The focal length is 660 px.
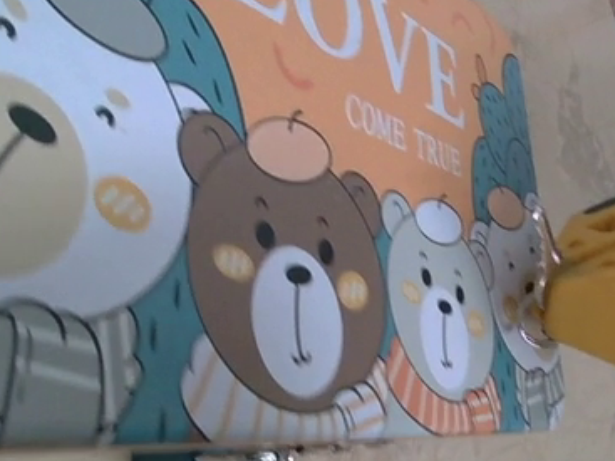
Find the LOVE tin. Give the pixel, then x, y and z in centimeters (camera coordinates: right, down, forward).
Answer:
(327, 86), at (0.4, -3.0, 13.8)

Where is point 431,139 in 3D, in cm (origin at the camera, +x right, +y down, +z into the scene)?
(3.1, -2.2, 16.4)

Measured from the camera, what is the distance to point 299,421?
10.8cm

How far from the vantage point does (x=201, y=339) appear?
9.8 centimetres

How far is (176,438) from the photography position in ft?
0.296

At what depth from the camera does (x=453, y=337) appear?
0.491 feet

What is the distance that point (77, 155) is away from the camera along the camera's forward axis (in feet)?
0.297

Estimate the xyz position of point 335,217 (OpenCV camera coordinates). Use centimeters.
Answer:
(0.6, -0.2, 12.9)

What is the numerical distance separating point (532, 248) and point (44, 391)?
151 mm

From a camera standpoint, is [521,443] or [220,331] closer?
[220,331]

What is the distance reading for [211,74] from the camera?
4.49 inches

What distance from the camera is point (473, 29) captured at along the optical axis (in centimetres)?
19.9

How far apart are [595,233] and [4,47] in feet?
0.481

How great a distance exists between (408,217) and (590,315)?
5.0 centimetres

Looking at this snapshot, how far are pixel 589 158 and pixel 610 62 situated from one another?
15.4 centimetres

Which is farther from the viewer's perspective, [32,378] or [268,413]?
[268,413]

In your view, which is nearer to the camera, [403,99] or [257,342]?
[257,342]

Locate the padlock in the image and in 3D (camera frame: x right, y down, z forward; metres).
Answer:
(542, 262), at (0.060, 0.008, 0.166)

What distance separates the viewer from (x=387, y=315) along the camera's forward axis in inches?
5.26
